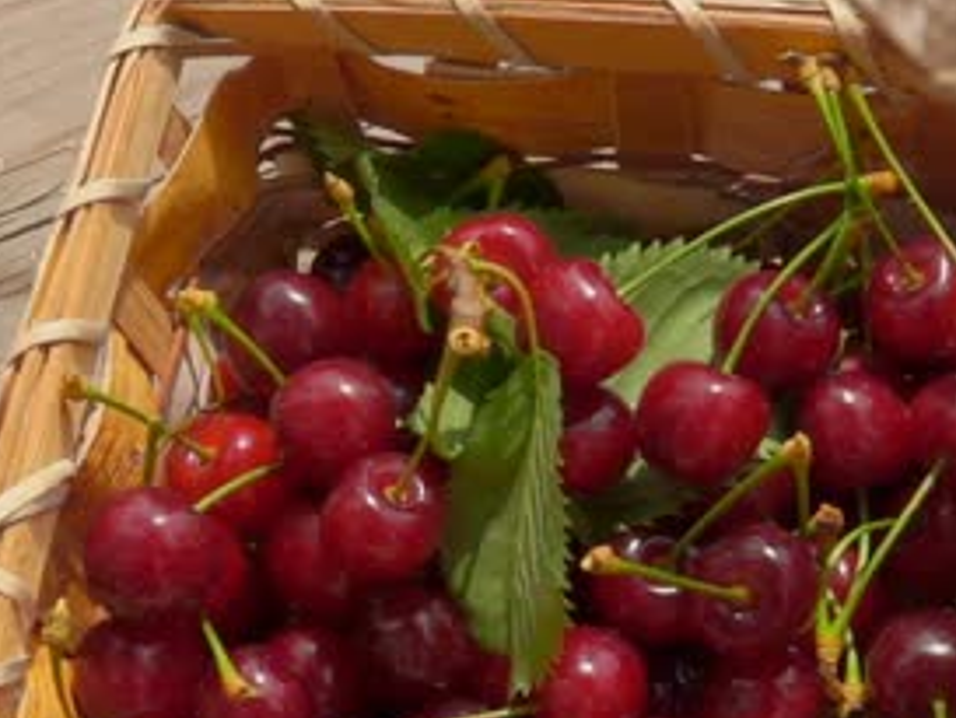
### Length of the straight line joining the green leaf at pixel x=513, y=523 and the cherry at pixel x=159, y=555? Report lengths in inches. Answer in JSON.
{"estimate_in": 2.1}

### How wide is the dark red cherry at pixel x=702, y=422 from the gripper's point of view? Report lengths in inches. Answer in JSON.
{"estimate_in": 0.8}

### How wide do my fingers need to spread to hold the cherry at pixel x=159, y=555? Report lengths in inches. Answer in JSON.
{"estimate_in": 1.0}

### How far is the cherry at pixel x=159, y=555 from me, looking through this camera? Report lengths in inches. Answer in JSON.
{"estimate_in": 20.9}

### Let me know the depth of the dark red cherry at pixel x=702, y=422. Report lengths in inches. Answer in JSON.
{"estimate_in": 20.8}

